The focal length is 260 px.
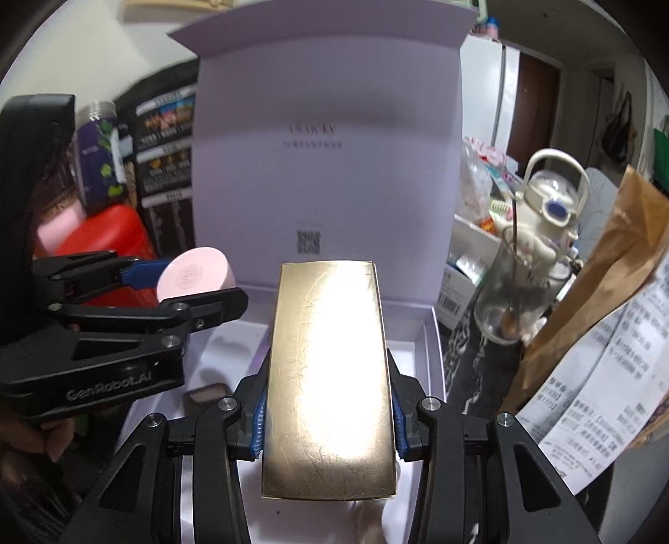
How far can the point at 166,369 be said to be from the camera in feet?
0.23

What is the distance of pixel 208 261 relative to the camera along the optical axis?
0.468 feet

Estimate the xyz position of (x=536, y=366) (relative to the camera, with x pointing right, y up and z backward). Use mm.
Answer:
(161, -72, -148)

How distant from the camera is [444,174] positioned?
169 mm

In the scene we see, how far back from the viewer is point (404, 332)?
0.23 metres

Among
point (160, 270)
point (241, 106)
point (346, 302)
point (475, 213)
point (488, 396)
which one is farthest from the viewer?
point (475, 213)

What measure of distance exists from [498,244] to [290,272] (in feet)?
0.65

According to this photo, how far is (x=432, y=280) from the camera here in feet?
0.65

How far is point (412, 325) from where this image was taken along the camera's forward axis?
8.80 inches

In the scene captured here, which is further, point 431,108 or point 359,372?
point 431,108

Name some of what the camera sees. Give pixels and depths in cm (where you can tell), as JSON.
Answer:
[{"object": "white kettle", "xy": [552, 201]}, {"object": "receipt", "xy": [605, 377]}, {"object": "gift box tray", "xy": [425, 335], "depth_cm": 21.0}, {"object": "glass cup", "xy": [515, 285]}, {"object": "gold rectangular box", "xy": [329, 377], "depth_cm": 8.5}]

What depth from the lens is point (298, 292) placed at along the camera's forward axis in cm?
10.8

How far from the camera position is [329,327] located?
0.320 ft

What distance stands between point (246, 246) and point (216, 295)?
0.10 m

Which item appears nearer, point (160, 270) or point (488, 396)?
point (160, 270)

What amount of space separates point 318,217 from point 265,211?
0.04 meters

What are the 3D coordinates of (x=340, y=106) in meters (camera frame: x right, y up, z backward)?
(0.005, 0.122, -0.162)

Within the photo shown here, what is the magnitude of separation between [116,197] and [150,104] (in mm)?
100
